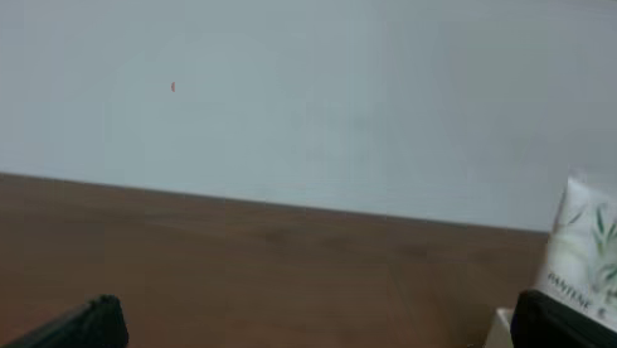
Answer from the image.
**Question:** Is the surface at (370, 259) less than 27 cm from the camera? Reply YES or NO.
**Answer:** NO

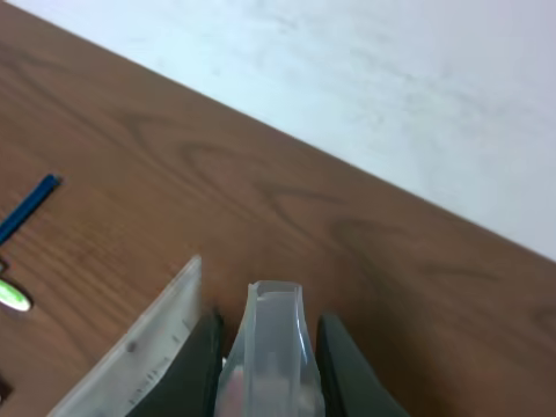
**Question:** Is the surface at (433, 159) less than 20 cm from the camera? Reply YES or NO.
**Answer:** NO

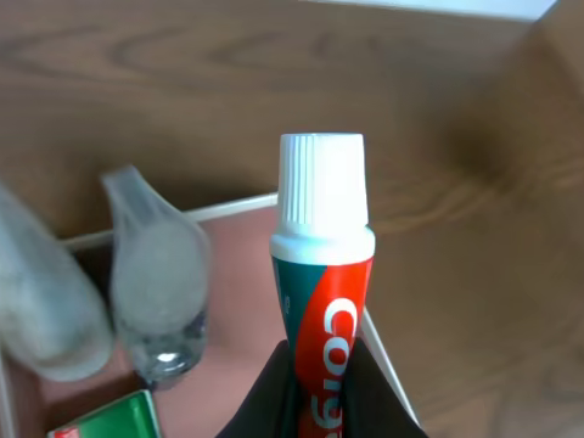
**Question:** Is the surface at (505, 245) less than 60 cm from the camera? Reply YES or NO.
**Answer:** YES

